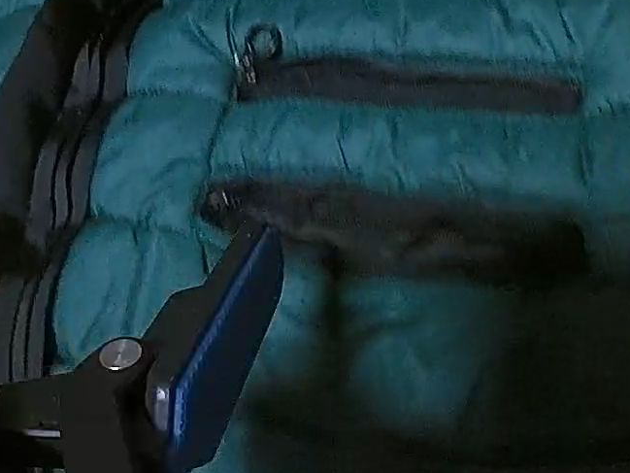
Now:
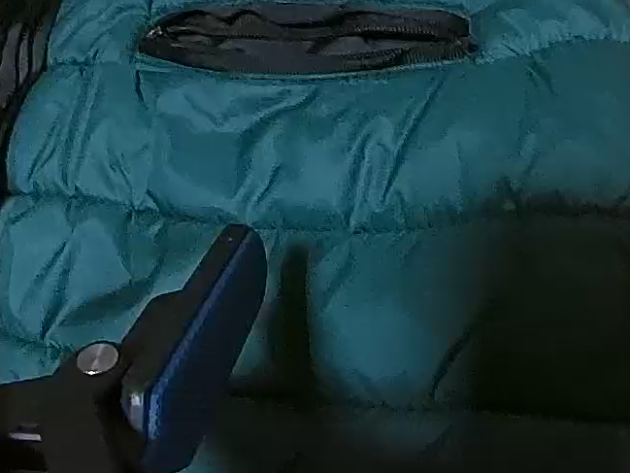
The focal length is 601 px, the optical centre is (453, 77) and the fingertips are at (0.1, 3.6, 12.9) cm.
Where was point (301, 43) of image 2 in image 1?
[398, 241]
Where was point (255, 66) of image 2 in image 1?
[346, 262]
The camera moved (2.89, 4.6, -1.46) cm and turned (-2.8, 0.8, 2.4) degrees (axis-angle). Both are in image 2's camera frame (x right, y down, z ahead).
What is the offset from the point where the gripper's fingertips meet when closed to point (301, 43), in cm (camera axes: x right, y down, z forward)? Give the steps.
In image 1: (398, 241)
Lens distortion: small
With the camera's turn undone = (398, 241) rotated by (2.8, -0.8, -2.4) degrees = (396, 212)
Disparity in y = 212 − 43 = 169 px
Pixels from centre = 212 − 77 = 135 px
Depth = (focal length × move down − pixels from centre × move ahead) ÷ disparity = (601 × 4.6 − 135 × (-1.46)) ÷ 169 = (2764.6 − (-197.1)) ÷ 169 = 2961.7 ÷ 169 = 17.5 cm
Right of the camera = (x − centre x) × depth ÷ focal length = (301 − 453) × 17.5 ÷ 601 = -4.4 cm
Down from the camera = (y − centre y) × depth ÷ focal length = (43 − 77) × 17.5 ÷ 601 = -1.0 cm
From the fingertips = (right, down, depth) − fingertips = (-4.4, -1.0, 17.5) − (0.1, 3.6, 12.9) = (-4.5, -4.6, 4.6) cm
Between the fingers? no
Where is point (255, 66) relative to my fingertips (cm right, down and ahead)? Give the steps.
In image 1: (346, 262)
Lens distortion: small
With the camera's turn undone = (346, 262) rotated by (2.8, -0.8, -2.4) degrees = (346, 235)
Disparity in y = 235 − 66 = 169 px
Pixels from centre = 235 − 77 = 158 px
Depth = (focal length × move down − pixels from centre × move ahead) ÷ disparity = (601 × 4.6 − 158 × (-1.46)) ÷ 169 = (2764.6 − (-230.68)) ÷ 169 = 2995.28 ÷ 169 = 17.7 cm
Right of the camera ≈ -6.0 cm
Down from the camera ≈ -0.3 cm
From the fingertips = (right, down, depth) − fingertips = (-6.0, -0.3, 17.7) − (0.1, 3.6, 12.9) = (-6.1, -3.9, 4.8) cm
Between the fingers? no
